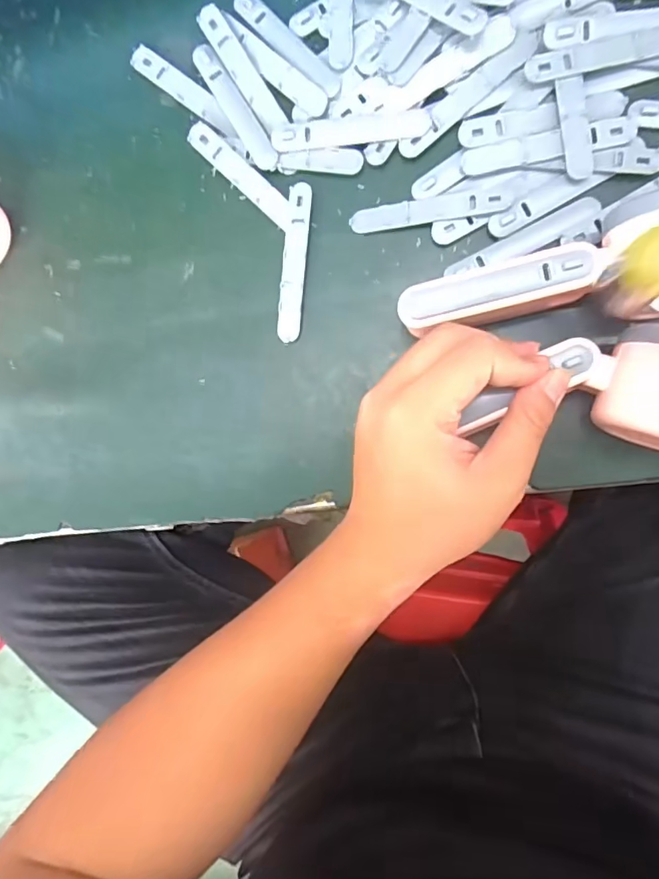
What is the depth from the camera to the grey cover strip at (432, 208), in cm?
31.6
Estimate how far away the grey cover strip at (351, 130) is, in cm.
32.1
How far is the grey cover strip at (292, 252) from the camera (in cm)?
33.1
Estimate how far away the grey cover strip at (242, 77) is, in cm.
33.0
